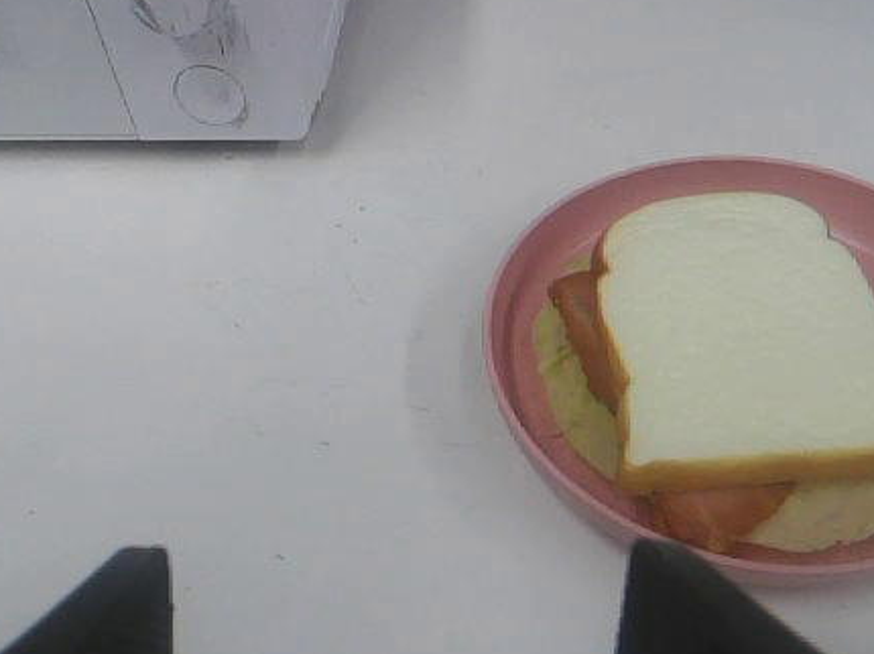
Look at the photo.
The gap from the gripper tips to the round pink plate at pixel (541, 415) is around 293mm.
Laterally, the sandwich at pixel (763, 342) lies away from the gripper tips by 141mm right.
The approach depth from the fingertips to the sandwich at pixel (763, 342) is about 249mm.
